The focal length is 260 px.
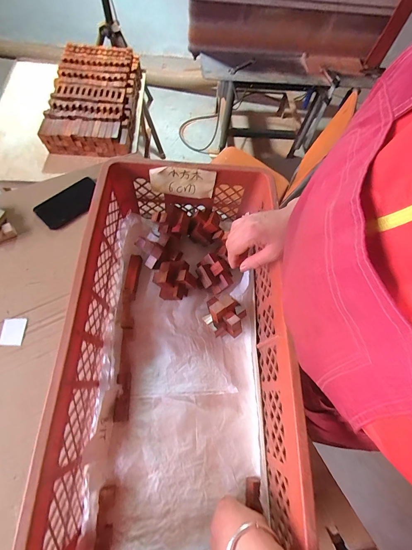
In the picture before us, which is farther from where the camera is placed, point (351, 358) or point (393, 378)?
point (351, 358)

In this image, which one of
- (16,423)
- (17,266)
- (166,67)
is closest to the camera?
(16,423)

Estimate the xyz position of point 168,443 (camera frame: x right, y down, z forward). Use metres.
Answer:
(-0.066, 0.293, 0.456)

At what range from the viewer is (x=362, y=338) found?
194mm

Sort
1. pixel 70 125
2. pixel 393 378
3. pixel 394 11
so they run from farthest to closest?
1. pixel 394 11
2. pixel 70 125
3. pixel 393 378

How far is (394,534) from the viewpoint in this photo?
3.299 ft

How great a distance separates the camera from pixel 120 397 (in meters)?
0.471

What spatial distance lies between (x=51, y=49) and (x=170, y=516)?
9.187ft

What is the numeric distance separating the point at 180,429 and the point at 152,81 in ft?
7.512

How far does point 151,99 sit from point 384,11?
142.9 centimetres

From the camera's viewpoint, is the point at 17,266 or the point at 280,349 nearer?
the point at 280,349

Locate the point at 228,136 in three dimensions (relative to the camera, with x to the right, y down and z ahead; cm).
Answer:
(14.2, -87.1, 165.4)

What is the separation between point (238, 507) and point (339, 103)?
189.4 centimetres

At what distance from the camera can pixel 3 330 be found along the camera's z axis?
528mm

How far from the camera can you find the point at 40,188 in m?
0.657

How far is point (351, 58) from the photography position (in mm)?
1290

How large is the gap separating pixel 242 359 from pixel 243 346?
0.083 feet

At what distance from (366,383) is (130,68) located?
1.413 meters

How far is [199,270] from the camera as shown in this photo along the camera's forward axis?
0.533 meters

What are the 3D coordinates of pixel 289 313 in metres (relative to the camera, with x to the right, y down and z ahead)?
(0.092, 0.043, 0.291)

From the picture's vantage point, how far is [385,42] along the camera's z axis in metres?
1.273

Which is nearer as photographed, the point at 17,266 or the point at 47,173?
the point at 17,266

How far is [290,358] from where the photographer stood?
37.9 centimetres
